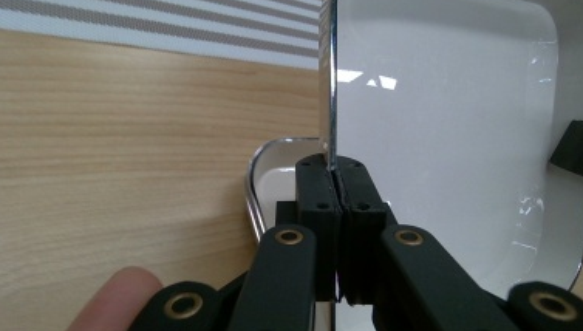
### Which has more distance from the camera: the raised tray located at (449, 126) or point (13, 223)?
raised tray located at (449, 126)

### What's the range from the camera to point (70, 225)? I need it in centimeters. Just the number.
13.4

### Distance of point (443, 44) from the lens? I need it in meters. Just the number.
0.162

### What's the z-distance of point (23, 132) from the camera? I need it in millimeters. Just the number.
144

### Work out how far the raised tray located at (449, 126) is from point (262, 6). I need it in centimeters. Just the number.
19.7

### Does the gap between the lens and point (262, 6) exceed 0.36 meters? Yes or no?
No.

